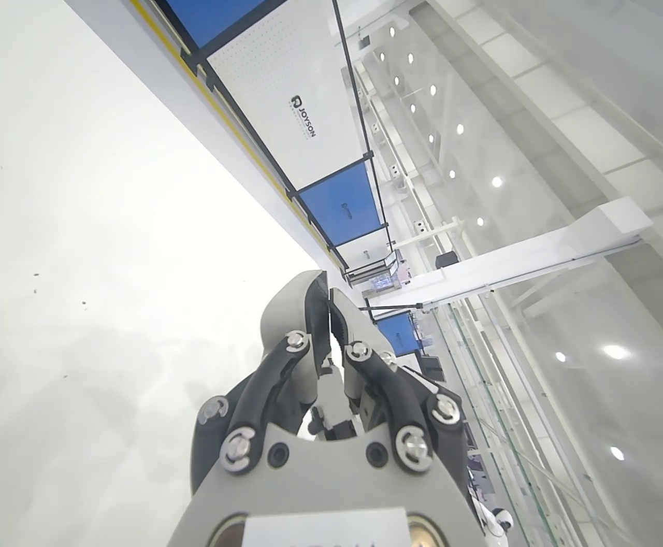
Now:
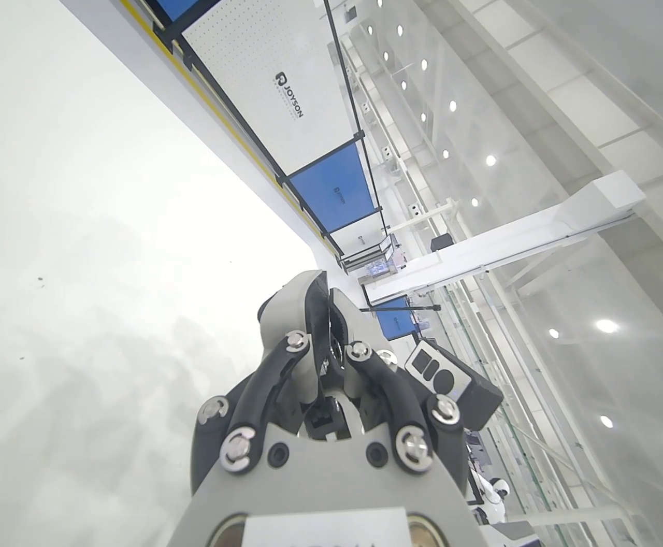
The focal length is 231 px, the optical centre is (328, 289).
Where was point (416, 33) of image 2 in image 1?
[426, 61]
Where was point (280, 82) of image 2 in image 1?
[296, 104]
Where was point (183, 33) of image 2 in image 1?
[208, 58]
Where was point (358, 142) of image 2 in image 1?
[367, 161]
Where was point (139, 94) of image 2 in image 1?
[172, 128]
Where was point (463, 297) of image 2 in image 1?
[468, 315]
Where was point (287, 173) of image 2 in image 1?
[297, 188]
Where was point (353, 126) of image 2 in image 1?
[362, 145]
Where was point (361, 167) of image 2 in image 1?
[369, 184]
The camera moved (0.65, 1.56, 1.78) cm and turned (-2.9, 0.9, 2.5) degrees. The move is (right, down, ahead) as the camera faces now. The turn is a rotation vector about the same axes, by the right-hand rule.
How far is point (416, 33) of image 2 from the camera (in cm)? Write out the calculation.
Match in image 1: (426, 61)
Lens distortion: small
Corrected for the turn = (426, 61) rotated by (2.9, -0.9, -2.5) degrees = (416, 34)
Parallax in y = 34 - 33 = 1 px, too small to triangulate
Depth by eye: about 471.0 cm
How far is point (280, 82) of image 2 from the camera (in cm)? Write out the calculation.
Match in image 1: (296, 104)
Lens distortion: small
Corrected for the turn = (296, 104) rotated by (2.9, -0.9, -2.5) degrees = (282, 85)
Parallax in y = 85 - 82 = 3 px, too small to triangulate
Depth by eye: about 180.0 cm
